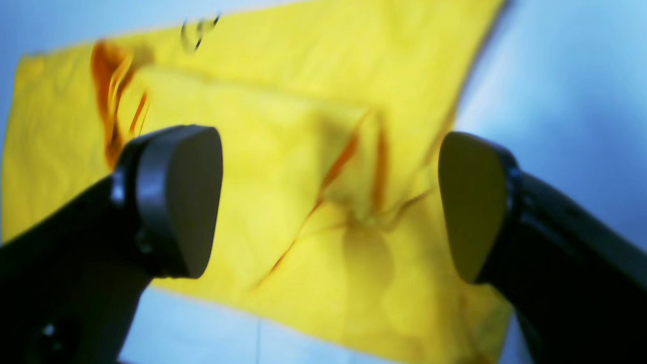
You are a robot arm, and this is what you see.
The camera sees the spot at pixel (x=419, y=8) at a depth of 21 centimeters.
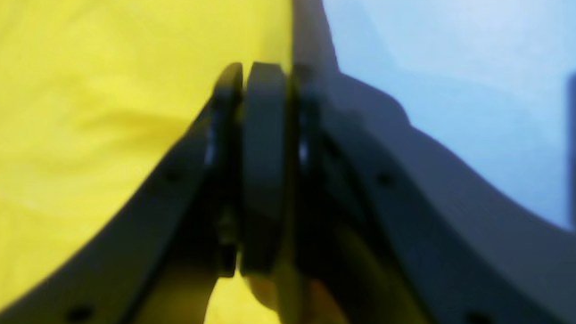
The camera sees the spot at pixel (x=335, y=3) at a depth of 11 centimeters.
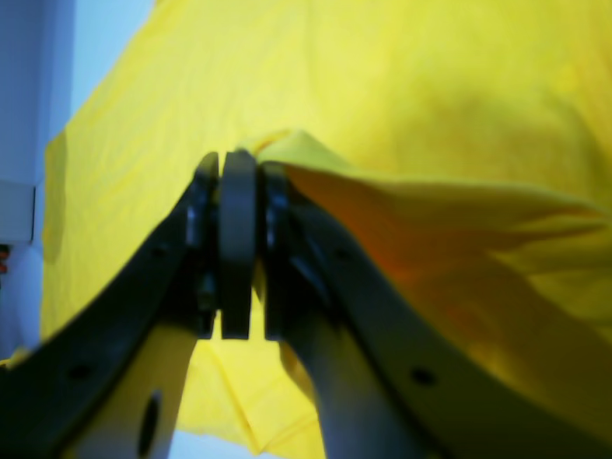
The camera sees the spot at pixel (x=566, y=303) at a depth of 14 centimeters.
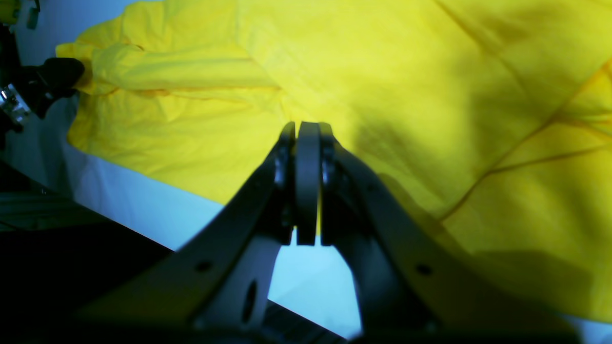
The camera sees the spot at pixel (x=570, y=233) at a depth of 13 centimeters.
